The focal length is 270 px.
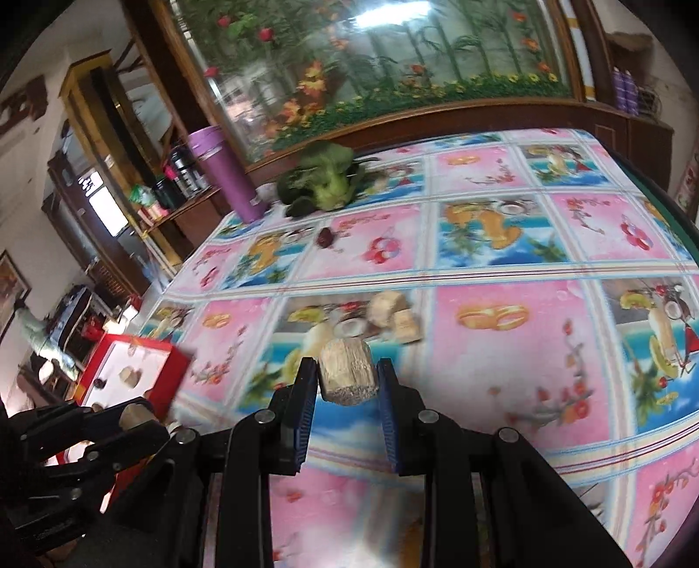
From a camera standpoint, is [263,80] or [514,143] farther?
[263,80]

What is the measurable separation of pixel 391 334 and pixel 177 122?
1701mm

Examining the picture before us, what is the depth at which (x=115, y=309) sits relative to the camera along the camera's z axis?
2.90m

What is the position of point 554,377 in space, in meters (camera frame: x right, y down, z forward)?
(0.126, 0.050, 0.121)

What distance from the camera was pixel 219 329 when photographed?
281 mm

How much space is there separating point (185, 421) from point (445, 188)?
0.40m

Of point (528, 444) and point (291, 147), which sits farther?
point (291, 147)

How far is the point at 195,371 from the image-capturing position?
24.7 cm

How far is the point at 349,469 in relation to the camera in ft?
0.44

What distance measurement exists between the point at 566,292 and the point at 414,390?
0.16 metres

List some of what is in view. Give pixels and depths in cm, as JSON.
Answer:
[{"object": "dark red fruit", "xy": [325, 238], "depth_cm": 30.9}, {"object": "red tray", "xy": [130, 372], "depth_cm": 25.2}]

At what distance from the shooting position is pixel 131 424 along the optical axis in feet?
0.33

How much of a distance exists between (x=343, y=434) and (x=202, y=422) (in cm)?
13.4

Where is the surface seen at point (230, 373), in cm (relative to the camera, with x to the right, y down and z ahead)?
(-10.7, 7.2, 22.6)

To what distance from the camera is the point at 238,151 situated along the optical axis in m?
1.25

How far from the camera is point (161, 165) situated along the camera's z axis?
61.60 inches

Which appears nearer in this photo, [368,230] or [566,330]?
[566,330]

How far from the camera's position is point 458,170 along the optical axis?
1.110ft
